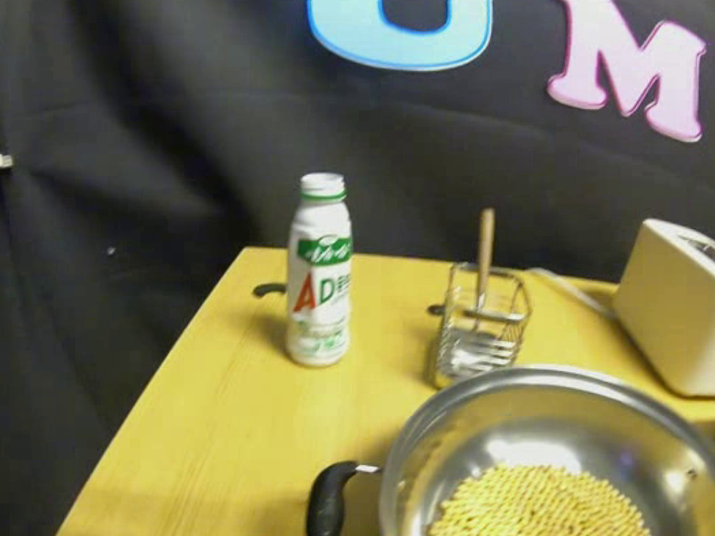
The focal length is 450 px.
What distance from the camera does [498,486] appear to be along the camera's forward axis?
0.888 feet

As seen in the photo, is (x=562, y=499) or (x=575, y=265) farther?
(x=575, y=265)

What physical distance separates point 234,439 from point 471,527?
0.193 m

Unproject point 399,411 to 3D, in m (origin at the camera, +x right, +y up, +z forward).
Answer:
(0.037, -0.139, 0.364)

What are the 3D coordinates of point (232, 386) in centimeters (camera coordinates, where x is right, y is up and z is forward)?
(-11.1, -11.7, 36.9)

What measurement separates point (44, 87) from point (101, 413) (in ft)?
2.215

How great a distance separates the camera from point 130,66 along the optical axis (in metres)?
0.567

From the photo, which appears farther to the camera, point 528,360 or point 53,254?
point 53,254

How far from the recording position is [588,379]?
12.03 inches

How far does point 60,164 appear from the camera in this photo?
22.87 inches

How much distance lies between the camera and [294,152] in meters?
0.686

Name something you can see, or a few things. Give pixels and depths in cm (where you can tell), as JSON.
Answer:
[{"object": "black loop handle", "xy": [329, 516]}, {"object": "yellow wooden desk", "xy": [206, 449], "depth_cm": 29.3}]

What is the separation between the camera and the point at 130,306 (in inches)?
28.23

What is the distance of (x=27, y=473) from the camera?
48.4 centimetres

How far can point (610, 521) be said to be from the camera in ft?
0.773

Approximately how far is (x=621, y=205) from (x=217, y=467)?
0.841m

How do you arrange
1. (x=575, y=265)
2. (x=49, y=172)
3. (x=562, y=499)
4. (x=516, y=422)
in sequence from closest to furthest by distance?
(x=562, y=499) → (x=516, y=422) → (x=49, y=172) → (x=575, y=265)

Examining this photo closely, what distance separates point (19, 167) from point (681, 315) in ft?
3.134
